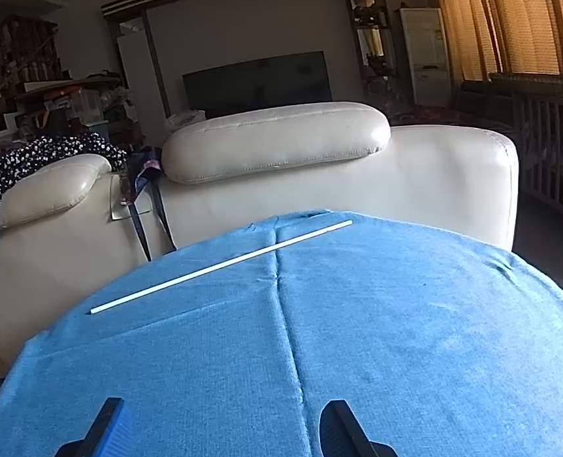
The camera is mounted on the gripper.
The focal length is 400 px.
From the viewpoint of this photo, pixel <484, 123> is 3.12 m away.
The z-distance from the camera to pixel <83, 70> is 4.40 m.
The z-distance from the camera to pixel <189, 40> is 4.47 m.
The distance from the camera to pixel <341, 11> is 4.42 m.
